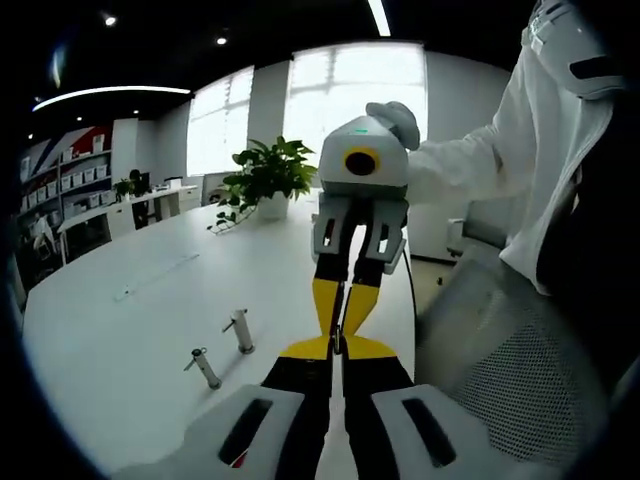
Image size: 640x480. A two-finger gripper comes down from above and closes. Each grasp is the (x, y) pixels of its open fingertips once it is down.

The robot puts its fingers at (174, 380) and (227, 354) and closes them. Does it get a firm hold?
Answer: Yes

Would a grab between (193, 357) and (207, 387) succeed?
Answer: Yes

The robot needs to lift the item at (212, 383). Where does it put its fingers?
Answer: [[182, 381], [223, 359]]

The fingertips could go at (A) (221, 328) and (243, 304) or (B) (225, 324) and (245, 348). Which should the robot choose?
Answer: B

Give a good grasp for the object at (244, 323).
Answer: [[228, 348], [249, 318]]

